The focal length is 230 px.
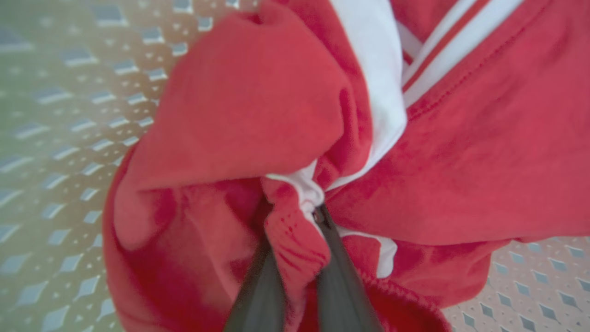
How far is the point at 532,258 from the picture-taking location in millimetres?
126

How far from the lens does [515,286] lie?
0.406ft

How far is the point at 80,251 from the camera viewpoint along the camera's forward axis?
91 millimetres

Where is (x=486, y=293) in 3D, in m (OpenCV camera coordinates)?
(0.117, 0.073, 0.132)

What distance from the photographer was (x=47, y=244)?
0.08 metres

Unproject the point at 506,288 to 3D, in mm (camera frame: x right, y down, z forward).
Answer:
(126, 68, 126)

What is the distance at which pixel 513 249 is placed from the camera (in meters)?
0.14

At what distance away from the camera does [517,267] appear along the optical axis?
128mm

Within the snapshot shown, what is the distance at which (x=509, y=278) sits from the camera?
0.13m

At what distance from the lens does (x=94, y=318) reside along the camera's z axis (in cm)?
9.2

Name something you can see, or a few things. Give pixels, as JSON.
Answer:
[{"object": "red clothing", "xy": [258, 101]}]
